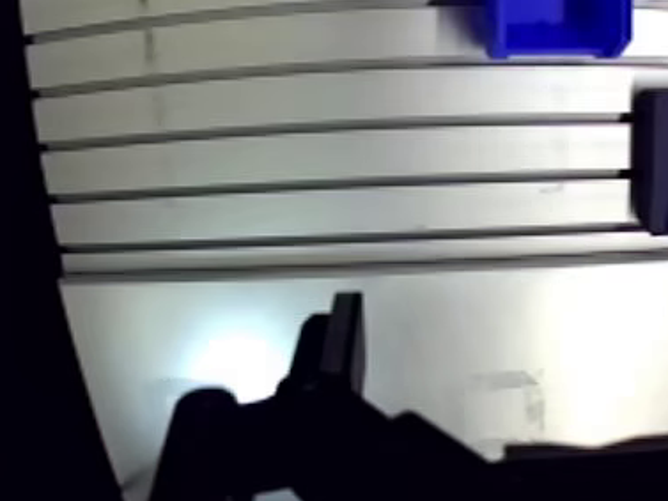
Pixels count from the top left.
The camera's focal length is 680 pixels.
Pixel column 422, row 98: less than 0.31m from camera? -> No
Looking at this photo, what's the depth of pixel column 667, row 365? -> 0.609m from the camera.
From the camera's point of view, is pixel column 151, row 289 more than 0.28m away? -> Yes
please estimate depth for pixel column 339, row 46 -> Roughly 0.533m from the viewpoint.
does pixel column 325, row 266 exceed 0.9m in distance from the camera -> No
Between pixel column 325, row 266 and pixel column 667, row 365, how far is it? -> My estimate is 0.350m.
